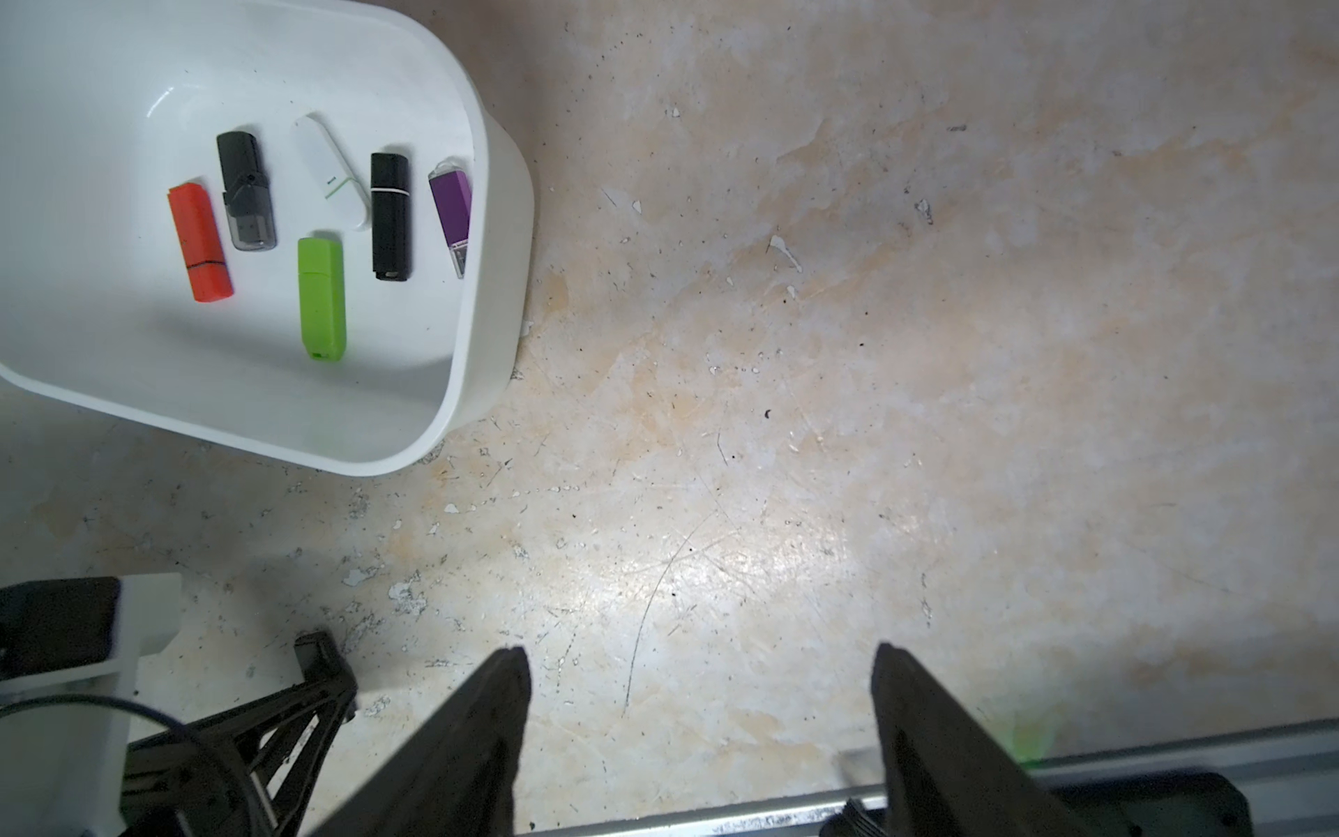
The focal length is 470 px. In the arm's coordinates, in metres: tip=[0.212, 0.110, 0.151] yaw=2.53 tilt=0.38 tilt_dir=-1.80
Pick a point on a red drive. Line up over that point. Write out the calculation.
Red drive: pixel (188, 199)
Going straight down, the gripper lands at: (722, 484)
Gap right in the picture ≈ -0.279 m
Gap up in the picture ≈ 0.134 m
Picture right, in the arm's axes = (cos(yaw), sin(yaw)) = (cos(2.53), sin(2.53)) = (-0.819, 0.574)
Picture up, in the arm's axes = (-sin(yaw), cos(yaw)) = (-0.574, -0.819)
Move = gap right · picture right + gap up · picture up = -0.279 · (-0.819, 0.574) + 0.134 · (-0.574, -0.819) = (0.152, -0.270) m
Goal = tip + move = (0.212, 0.110) + (0.152, -0.270) = (0.364, -0.160) m
Length of the move = √(0.152² + (-0.270)²) = 0.310 m
Lined up to begin with (within 0.02 m)? 0.310 ≥ 0.02, so no
